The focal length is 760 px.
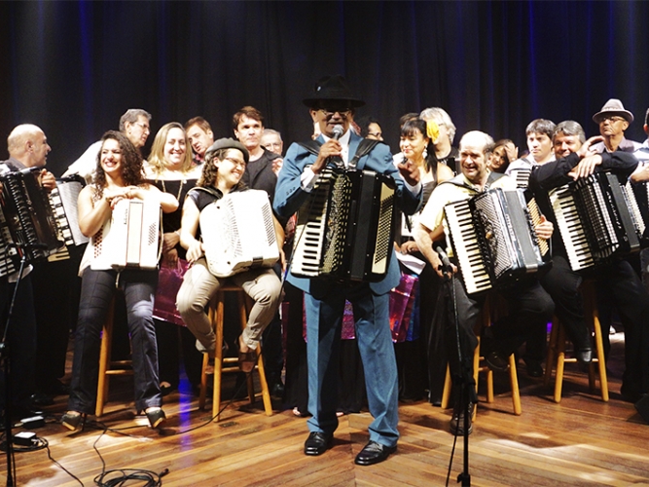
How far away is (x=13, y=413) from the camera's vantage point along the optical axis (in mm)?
4449

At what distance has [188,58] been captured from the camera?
21.9ft

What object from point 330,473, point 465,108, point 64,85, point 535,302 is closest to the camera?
point 330,473

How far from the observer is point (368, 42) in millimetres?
7214

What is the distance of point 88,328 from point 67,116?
2733 mm

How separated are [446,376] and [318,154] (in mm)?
1768

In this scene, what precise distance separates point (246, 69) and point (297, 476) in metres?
4.33

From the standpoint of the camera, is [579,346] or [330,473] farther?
[579,346]

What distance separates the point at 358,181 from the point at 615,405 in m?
2.25

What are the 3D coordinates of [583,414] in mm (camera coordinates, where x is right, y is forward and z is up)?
(1479, 4328, -976)

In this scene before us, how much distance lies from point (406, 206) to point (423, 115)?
2501mm

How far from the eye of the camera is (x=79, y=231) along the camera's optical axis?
4679mm

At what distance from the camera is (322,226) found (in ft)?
11.5

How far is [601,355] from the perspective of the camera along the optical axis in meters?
4.62

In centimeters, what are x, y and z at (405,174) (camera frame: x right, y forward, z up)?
(38, 354, 32)

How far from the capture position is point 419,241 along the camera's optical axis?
4420 millimetres

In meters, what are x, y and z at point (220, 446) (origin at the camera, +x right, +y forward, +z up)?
(-0.53, 3.88, -1.03)

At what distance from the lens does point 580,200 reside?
4460 millimetres

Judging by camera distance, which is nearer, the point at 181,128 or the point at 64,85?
the point at 181,128

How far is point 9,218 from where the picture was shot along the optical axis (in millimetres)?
4067

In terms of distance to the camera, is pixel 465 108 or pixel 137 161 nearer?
pixel 137 161

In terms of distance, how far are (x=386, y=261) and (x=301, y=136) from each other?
11.7 ft

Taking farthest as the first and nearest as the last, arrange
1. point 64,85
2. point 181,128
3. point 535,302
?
point 64,85, point 181,128, point 535,302
